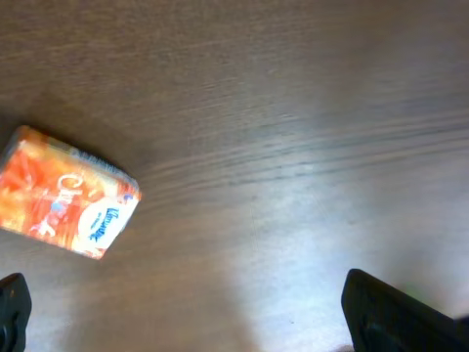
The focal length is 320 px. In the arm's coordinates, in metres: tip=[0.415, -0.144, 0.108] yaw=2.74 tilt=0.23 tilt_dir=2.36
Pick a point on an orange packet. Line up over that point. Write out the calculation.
Orange packet: pixel (64, 198)
Spot straight below the gripper: (147, 137)
Offset right in the image: about -0.048 m
Offset up in the image: about -0.022 m
Image right, in the arm's axes = (cos(yaw), sin(yaw)) = (cos(2.74), sin(2.74)) = (-0.920, 0.391)
Image up, in the arm's axes = (-sin(yaw), cos(yaw)) = (-0.391, -0.920)
Move = offset right * image right + offset up * image up = -0.048 * (-0.920, 0.391) + (-0.022) * (-0.391, -0.920) = (0.053, 0.001) m
Goal = tip + move = (0.415, -0.144) + (0.053, 0.001) = (0.468, -0.143) m
Distance to move = sqrt(0.053^2 + 0.001^2) = 0.053 m
Lined up before the move (within 0.02 m)? 0.053 >= 0.02, so no
